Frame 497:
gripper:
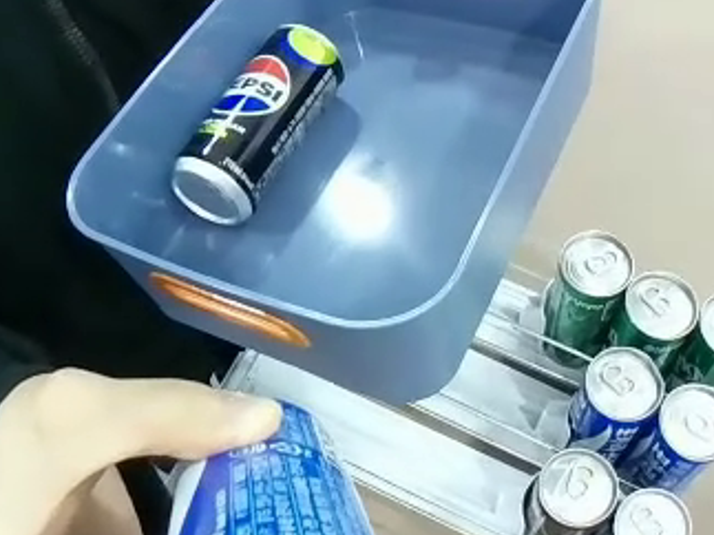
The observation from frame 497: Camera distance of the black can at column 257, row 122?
approximately 0.402 meters

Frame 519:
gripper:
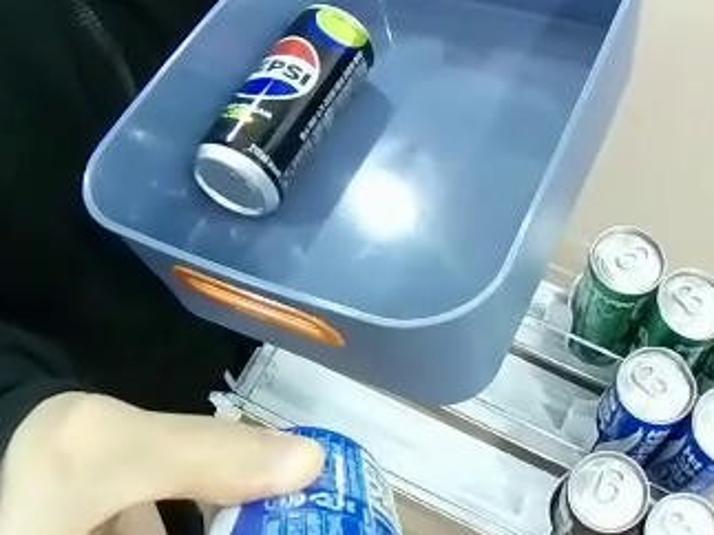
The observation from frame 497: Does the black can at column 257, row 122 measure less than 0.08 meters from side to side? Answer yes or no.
yes

